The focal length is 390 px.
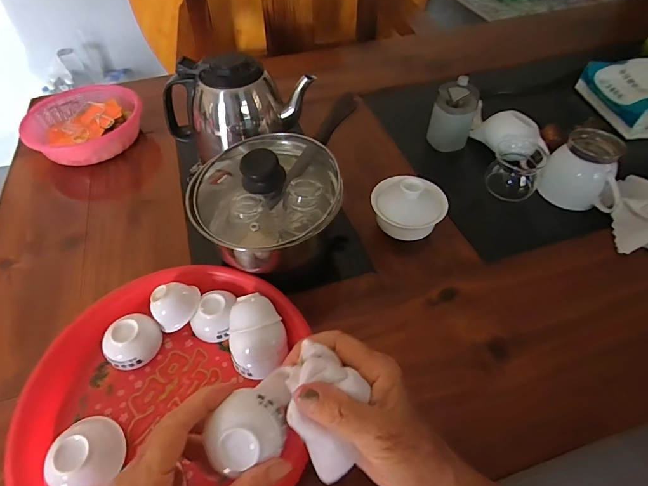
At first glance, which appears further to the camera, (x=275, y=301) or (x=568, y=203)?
(x=568, y=203)

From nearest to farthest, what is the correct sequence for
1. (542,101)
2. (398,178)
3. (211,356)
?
(211,356)
(398,178)
(542,101)

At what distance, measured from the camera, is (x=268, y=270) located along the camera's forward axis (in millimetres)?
405

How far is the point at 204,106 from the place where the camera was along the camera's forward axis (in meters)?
0.480

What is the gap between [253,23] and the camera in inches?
56.57

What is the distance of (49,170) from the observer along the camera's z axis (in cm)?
56.2

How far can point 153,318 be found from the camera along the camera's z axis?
387 mm

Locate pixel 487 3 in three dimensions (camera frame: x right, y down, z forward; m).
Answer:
(0.556, -0.819, 1.341)

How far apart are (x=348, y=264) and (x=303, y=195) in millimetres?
266

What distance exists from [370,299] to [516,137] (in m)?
0.304

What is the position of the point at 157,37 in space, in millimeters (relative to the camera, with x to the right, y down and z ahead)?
(-622, -767, 1421)

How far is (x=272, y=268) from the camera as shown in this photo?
1.329ft

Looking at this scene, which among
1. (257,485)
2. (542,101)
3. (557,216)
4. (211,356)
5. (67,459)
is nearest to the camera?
(257,485)

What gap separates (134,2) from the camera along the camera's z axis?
1.334 metres

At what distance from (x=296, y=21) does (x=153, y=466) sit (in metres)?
1.402

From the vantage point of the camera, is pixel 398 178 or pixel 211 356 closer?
pixel 211 356

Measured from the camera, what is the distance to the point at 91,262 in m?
0.456

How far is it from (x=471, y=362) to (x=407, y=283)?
0.103 metres

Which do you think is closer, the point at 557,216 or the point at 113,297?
the point at 113,297

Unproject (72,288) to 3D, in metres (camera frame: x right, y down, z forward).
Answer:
(-0.288, 0.053, 0.436)

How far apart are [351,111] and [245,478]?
1.216ft

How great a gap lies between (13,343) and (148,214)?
0.202 metres

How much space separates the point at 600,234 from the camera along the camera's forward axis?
0.482 m
